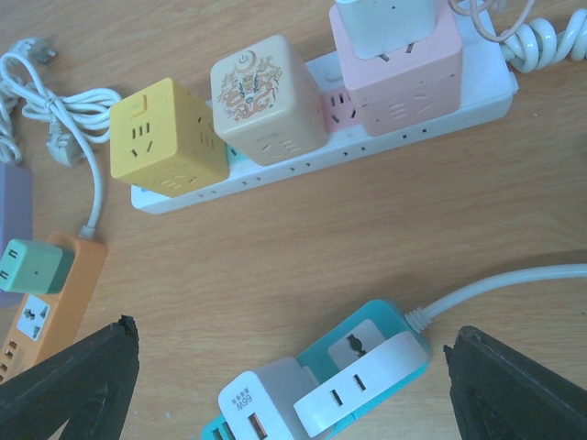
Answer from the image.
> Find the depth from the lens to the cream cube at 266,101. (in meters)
0.206
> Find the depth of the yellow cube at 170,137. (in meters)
0.230
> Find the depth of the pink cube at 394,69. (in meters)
0.180
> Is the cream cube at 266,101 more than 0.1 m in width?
nope
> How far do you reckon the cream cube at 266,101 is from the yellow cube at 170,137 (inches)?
2.7
